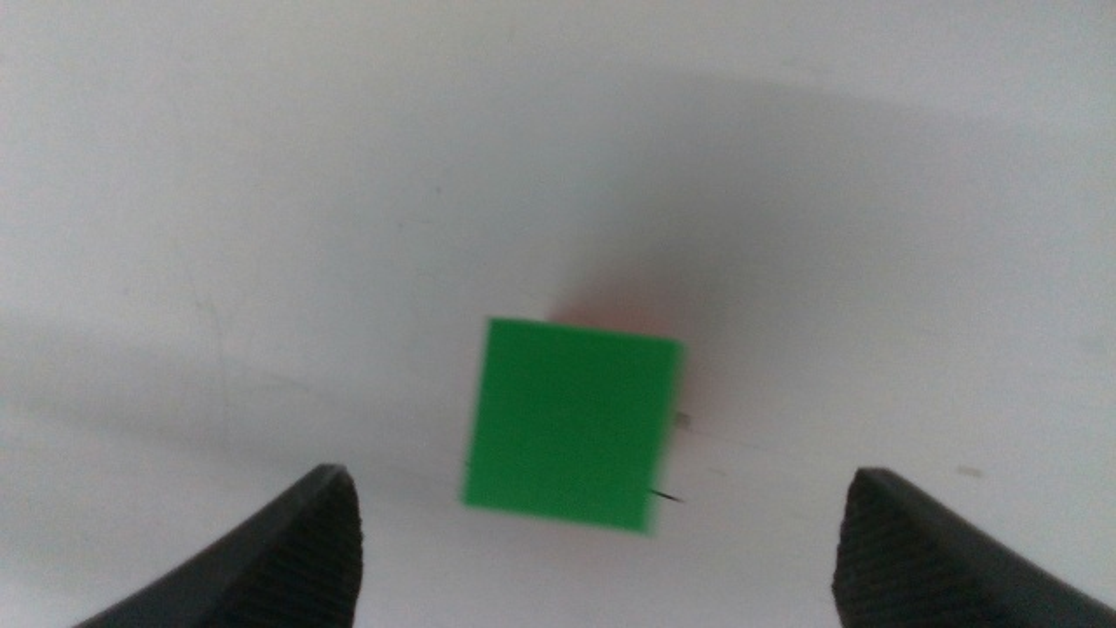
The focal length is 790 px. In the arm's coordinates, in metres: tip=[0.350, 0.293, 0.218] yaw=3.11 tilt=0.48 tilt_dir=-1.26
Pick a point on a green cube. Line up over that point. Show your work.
Green cube: pixel (572, 419)
Going straight down, the gripper lands at: (643, 465)
Error right in the picture: about -0.018 m
Error up in the picture: about 0.012 m
Picture right, in the arm's axes = (cos(yaw), sin(yaw)) = (cos(3.11), sin(3.11)) = (-1.000, 0.032)
Picture up, in the arm's axes = (-sin(yaw), cos(yaw)) = (-0.032, -1.000)
Move = error right * picture right + error up * picture up = -0.018 * (-1.000, 0.032) + 0.012 * (-0.032, -1.000) = (0.018, -0.013) m
Goal = tip + move = (0.350, 0.293) + (0.018, -0.013) = (0.368, 0.280) m
Distance to move = sqrt(0.018^2 + (-0.013)^2) = 0.022 m
Lined up already (within 0.02 m)? 0.022 >= 0.02, so no
